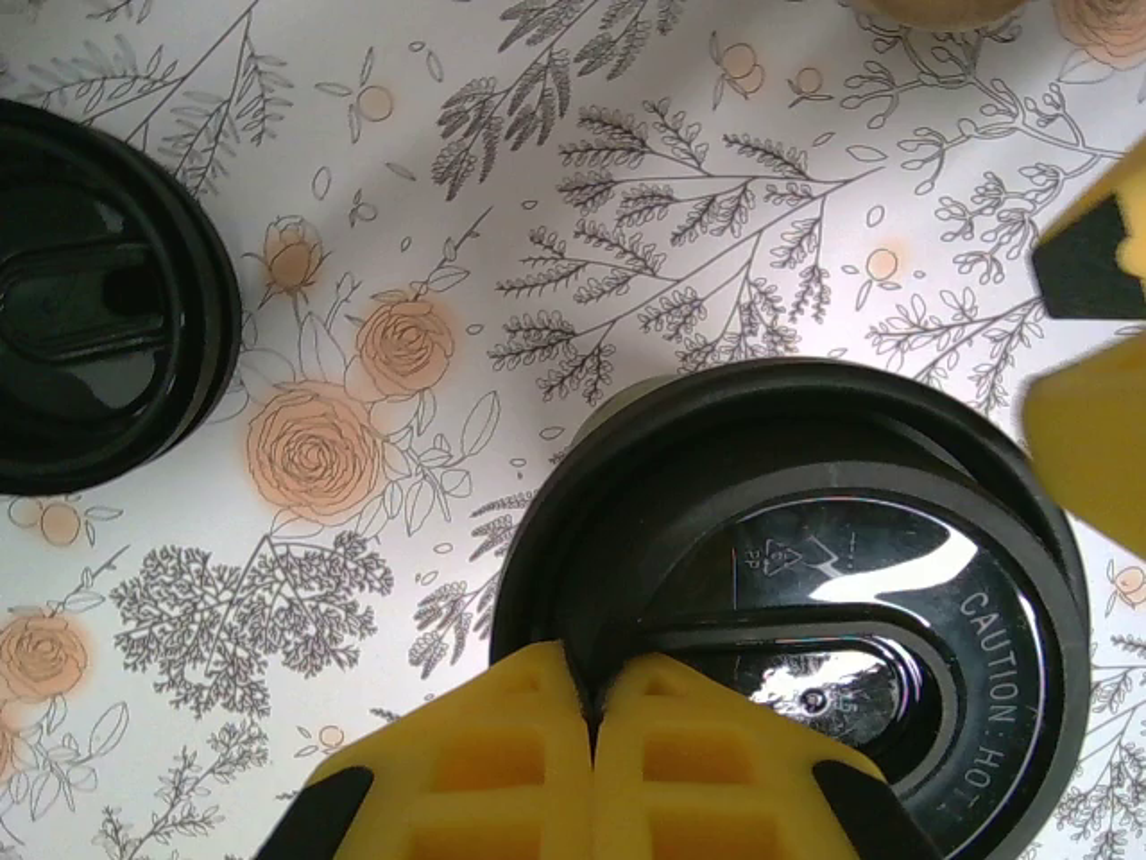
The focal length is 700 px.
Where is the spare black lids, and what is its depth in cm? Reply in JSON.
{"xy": [90, 296], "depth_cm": 17.3}
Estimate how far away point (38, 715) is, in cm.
21.3
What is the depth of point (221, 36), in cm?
18.3
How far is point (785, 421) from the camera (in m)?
0.094
